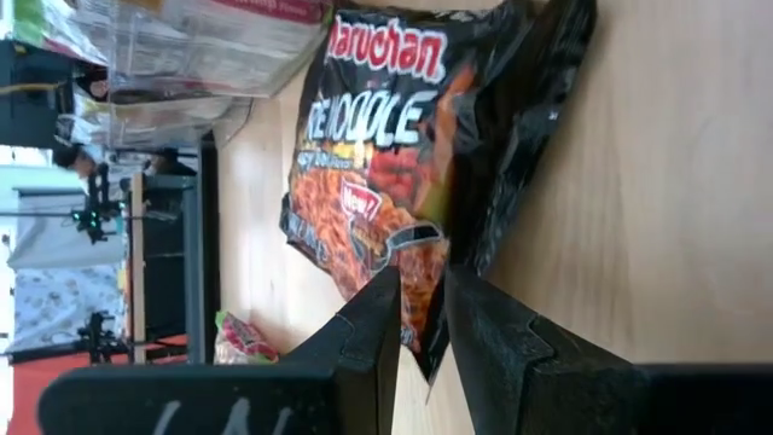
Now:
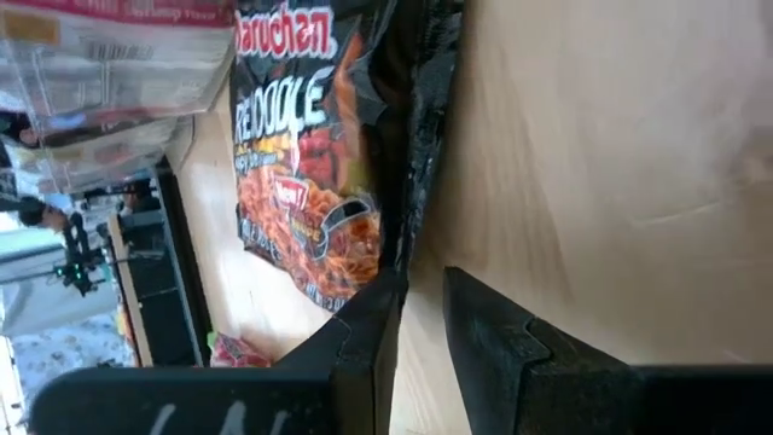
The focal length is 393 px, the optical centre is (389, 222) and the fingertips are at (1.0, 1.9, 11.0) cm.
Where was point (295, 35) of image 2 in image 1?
[399, 52]
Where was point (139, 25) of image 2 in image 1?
[236, 9]
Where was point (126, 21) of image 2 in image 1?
[226, 2]
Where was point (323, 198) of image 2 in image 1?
[395, 215]
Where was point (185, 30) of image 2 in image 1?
[275, 21]
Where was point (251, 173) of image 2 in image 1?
[314, 171]
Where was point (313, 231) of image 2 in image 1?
[376, 244]
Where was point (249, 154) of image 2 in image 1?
[317, 152]
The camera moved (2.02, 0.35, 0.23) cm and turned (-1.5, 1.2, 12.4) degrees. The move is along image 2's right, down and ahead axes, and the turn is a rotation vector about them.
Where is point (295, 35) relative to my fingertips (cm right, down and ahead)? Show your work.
Same point in image 1: (399, 52)
Lens distortion: small
Corrected for the turn = (399, 52) rotated by (1.5, -1.2, -12.4) degrees = (353, 42)
Parallax in x = 353 - 295 = 58 px
Pixels from centre = 353 - 389 = -36 px
Depth = (focal length · move right - pixels from centre · move ahead) / parallax = (393 · 2.02 - (-36) · 0.23) / 58 = (793.86 - (-8.28)) / 58 = 802.14 / 58 = 13.8 cm
Right of the camera = (x - centre x) · depth / focal length = (295 - 389) · 13.8 / 393 = -3.3 cm
Down from the camera = (y - centre y) · depth / focal length = (35 - 222) · 13.8 / 393 = -6.6 cm
From the fingertips = (right, down, depth) - fingertips = (-3.3, -6.6, 13.8) - (1.0, 1.9, 11.0) = (-4.3, -8.5, 2.8) cm
Is that point where the fingertips would close? no
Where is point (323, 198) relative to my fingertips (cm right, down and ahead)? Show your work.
Same point in image 1: (395, 215)
Lens distortion: small
Corrected for the turn = (395, 215) rotated by (1.5, -1.2, -12.4) degrees = (384, 205)
Parallax in x = 384 - 323 = 61 px
Pixels from centre = 384 - 389 = -5 px
Depth = (focal length · move right - pixels from centre · move ahead) / parallax = (393 · 2.02 - (-5) · 0.23) / 61 = (793.86 - (-1.15)) / 61 = 795.01 / 61 = 13.0 cm
Right of the camera = (x - centre x) · depth / focal length = (323 - 389) · 13.0 / 393 = -2.2 cm
Down from the camera = (y - centre y) · depth / focal length = (198 - 222) · 13.0 / 393 = -0.8 cm
From the fingertips = (right, down, depth) - fingertips = (-2.2, -0.8, 13.0) - (1.0, 1.9, 11.0) = (-3.2, -2.7, 2.0) cm
Is that point where the fingertips would close? no
